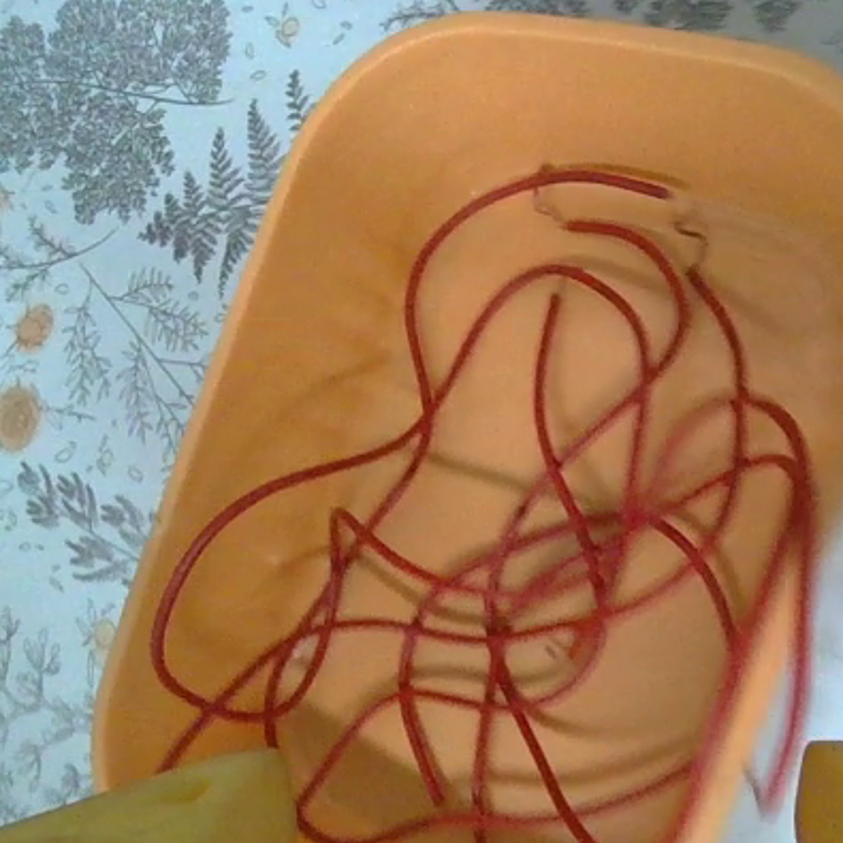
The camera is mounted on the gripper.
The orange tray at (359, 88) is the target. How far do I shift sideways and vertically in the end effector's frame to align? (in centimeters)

left: 4.6 centimeters, up: 7.1 centimeters

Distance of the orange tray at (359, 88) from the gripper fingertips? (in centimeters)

19.1 centimeters

